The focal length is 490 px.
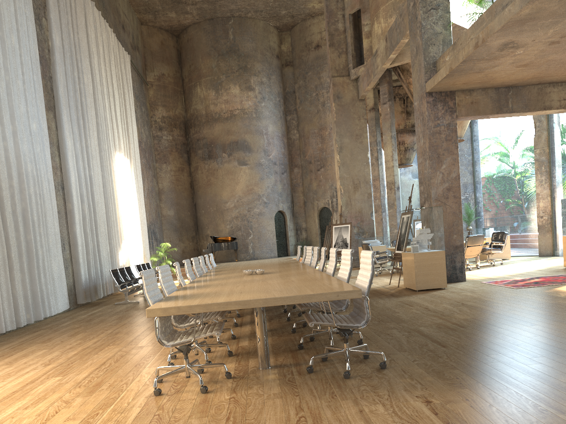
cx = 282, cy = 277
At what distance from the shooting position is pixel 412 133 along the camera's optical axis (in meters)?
18.4

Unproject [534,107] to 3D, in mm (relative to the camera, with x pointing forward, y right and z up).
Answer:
(9825, 5081, 3447)

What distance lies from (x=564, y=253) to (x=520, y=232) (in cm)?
2331

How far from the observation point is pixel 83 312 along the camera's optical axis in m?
10.3

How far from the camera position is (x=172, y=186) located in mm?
23290

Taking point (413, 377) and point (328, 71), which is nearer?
point (413, 377)

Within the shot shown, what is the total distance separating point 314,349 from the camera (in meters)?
5.14

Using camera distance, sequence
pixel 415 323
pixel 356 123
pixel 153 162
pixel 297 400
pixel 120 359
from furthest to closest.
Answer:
pixel 153 162 → pixel 356 123 → pixel 415 323 → pixel 120 359 → pixel 297 400

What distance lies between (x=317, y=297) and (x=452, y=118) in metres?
7.67

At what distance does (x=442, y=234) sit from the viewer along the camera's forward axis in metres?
56.6

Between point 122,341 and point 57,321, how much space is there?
3521mm

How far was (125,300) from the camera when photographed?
450 inches

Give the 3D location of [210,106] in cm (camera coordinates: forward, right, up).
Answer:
(2274, -338, 800)

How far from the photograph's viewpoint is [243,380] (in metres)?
4.19

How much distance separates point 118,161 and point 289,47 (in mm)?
13008

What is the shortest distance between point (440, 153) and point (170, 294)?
7.25 meters

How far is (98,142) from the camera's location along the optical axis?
1382 cm

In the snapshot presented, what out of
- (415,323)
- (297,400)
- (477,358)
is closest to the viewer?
(297,400)

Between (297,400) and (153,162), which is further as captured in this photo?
(153,162)

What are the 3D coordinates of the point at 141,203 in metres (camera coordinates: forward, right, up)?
(18.15, -5.30, 2.75)

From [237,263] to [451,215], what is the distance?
4503mm

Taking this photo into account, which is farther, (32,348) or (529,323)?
(32,348)

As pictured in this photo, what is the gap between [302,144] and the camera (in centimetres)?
2447
